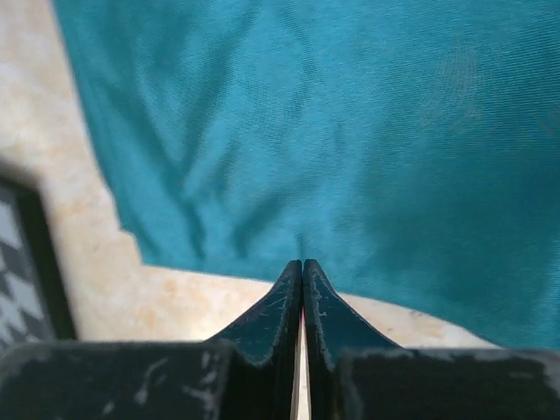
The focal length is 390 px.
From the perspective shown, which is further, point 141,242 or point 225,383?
point 141,242

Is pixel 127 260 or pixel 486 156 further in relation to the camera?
pixel 127 260

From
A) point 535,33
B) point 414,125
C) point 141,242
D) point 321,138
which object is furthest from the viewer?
point 141,242

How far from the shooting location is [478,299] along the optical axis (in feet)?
0.479

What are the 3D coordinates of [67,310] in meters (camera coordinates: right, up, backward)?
(-0.181, -0.086, -0.351)

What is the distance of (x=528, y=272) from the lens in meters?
0.131

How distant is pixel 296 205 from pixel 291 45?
2.63 inches

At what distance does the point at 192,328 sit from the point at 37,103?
174 mm

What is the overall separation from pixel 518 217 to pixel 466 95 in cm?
4.5

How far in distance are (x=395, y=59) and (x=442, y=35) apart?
0.017m

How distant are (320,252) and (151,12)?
133 millimetres

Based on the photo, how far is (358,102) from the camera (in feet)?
0.474

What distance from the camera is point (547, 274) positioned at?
0.127m

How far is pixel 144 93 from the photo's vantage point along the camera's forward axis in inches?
8.02

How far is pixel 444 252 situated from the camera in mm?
147

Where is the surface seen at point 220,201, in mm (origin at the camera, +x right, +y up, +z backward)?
(-30, 4, -202)

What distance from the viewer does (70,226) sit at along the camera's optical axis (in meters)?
0.300

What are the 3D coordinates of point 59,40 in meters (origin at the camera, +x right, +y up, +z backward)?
(-0.120, 0.093, -0.225)

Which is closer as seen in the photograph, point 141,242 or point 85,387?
point 85,387

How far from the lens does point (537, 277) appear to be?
130mm

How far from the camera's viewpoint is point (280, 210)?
18.4cm

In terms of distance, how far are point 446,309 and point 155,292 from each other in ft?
0.632

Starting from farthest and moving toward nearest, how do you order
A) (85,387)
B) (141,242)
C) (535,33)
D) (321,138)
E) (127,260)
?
(127,260) → (141,242) → (321,138) → (535,33) → (85,387)
